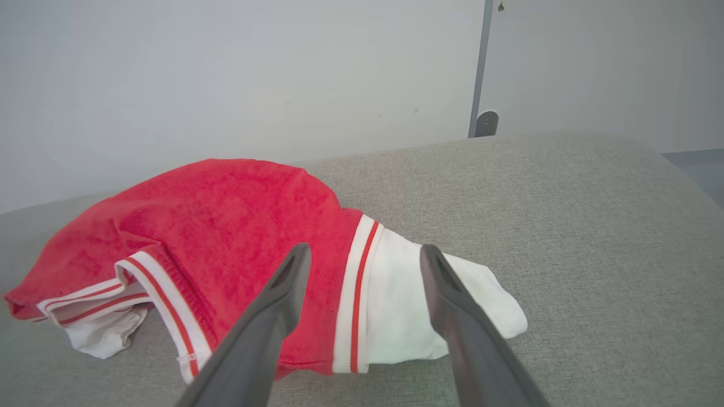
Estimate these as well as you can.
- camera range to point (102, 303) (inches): 7.8
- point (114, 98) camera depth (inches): 18.8
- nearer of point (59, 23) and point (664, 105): point (59, 23)
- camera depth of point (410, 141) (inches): 21.5
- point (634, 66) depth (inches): 19.5
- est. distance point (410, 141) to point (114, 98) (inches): 21.3
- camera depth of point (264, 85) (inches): 18.3
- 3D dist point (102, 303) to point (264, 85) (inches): 15.6
